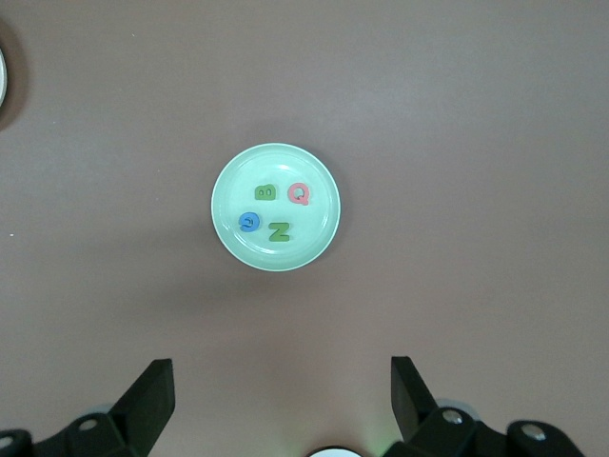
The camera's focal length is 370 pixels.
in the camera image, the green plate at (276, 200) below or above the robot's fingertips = above
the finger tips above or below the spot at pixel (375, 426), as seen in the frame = above
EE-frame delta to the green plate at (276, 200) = 33 millimeters to the left, then 57 millimeters up, then 430 millimeters forward
